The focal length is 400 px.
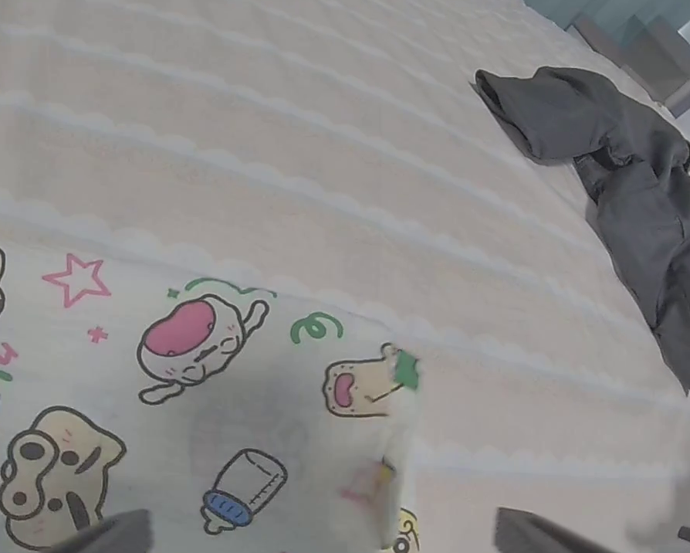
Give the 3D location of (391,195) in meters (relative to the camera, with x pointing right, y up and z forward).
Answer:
(0.035, 0.061, 0.302)

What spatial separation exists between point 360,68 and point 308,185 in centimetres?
18.5

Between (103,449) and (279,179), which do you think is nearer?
(103,449)

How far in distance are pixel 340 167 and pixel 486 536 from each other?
0.875 ft

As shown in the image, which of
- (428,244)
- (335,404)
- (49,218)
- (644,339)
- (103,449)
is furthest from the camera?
(644,339)

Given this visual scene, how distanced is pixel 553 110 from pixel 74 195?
0.495 meters

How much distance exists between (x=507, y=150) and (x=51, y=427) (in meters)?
0.467

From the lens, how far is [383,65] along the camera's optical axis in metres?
0.401

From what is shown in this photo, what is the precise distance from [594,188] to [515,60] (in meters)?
0.285

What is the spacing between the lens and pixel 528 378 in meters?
0.278

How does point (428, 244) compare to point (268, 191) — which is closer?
point (268, 191)

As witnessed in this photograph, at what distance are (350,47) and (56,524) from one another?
44.6 cm

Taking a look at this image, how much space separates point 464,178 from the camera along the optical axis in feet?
1.177

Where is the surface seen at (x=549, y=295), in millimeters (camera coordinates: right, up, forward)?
(183, -14, 336)

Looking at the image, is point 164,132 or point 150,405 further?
point 164,132

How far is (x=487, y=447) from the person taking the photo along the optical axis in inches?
9.20

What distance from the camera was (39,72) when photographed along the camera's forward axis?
220mm

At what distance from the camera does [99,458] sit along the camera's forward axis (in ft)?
0.379

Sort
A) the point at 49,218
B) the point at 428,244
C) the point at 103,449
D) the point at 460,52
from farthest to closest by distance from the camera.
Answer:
the point at 460,52
the point at 428,244
the point at 49,218
the point at 103,449

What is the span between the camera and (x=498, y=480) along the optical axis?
8.90 inches

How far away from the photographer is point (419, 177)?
329 millimetres

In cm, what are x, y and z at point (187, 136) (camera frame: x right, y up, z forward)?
(-10.2, 9.4, 24.7)

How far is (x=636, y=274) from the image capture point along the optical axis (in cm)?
40.1
